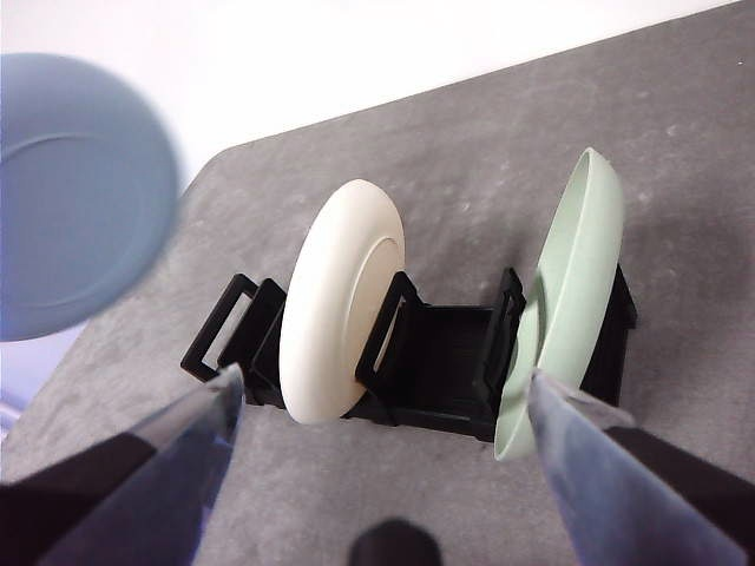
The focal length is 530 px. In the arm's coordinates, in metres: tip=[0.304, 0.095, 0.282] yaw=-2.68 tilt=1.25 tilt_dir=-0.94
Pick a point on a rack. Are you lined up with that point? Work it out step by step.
Rack: at (437, 367)
Going straight down, the gripper lands: below the image
Gap right in the image ≈ -0.074 m
Gap up in the image ≈ 0.218 m
Image right, in the arm's axes = (cos(yaw), sin(yaw)) = (cos(-2.68), sin(-2.68)) = (-0.895, -0.445)
Image up, in the arm's axes = (-sin(yaw), cos(yaw)) = (0.445, -0.895)
Move = gap right * image right + gap up * image up = -0.074 * (-0.895, -0.445) + 0.218 * (0.445, -0.895) = (0.163, -0.162) m
Target = tip + move = (0.304, 0.095) + (0.163, -0.162) = (0.467, -0.067) m
Length of the move = sqrt(0.163^2 + (-0.162)^2) = 0.230 m
Lined up (within 0.02 m)? 0.230 >= 0.02, so no
